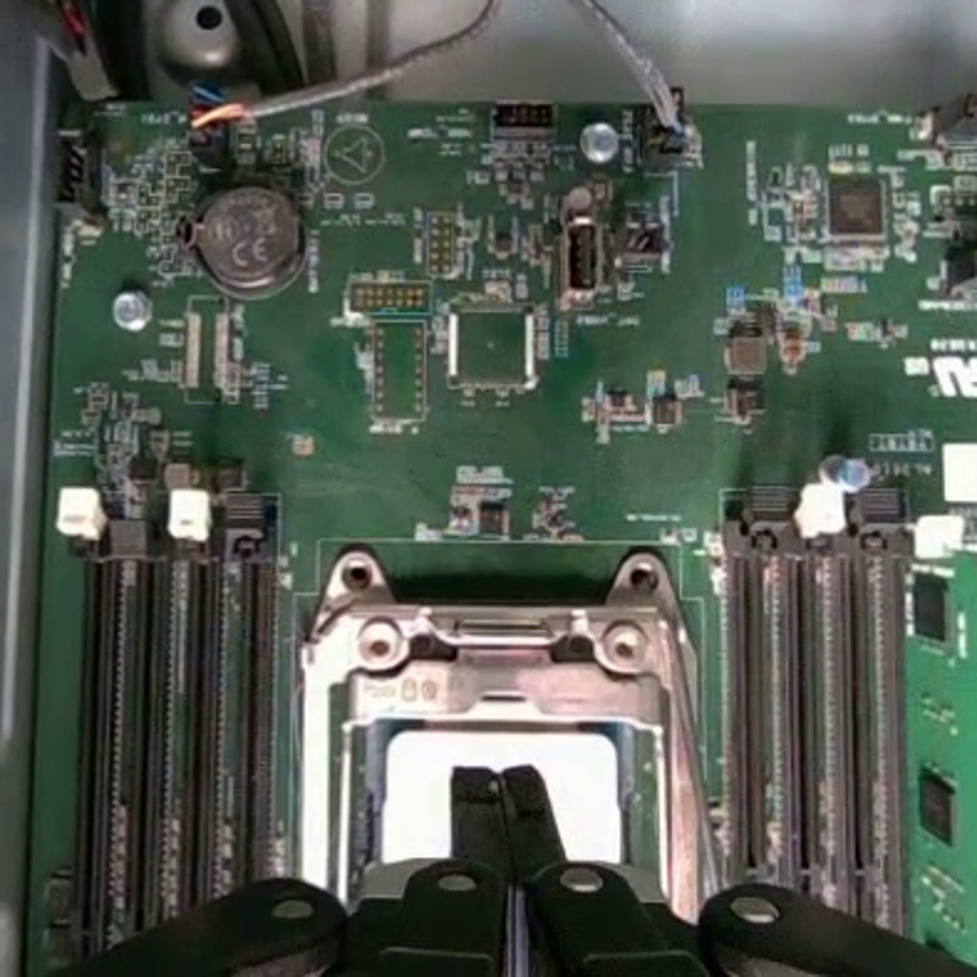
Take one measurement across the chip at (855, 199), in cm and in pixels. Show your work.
Actual size ≈ 1.3 cm
Edge pixels: (855, 177), (855, 239)
Size in pixels = 239 - 177 = 62 px
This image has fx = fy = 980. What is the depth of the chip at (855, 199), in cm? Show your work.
Distance = focal length × actual size / size in pixels = 980 × 1.3 / 62 = 20.5 cm
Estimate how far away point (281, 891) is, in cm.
10.0
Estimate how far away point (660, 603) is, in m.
0.190
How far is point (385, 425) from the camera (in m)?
0.196
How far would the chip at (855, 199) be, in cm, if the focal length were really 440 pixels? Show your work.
Distance = focal length × actual size / size in pixels = 440 × 1.3 / 62 = 9.2 cm
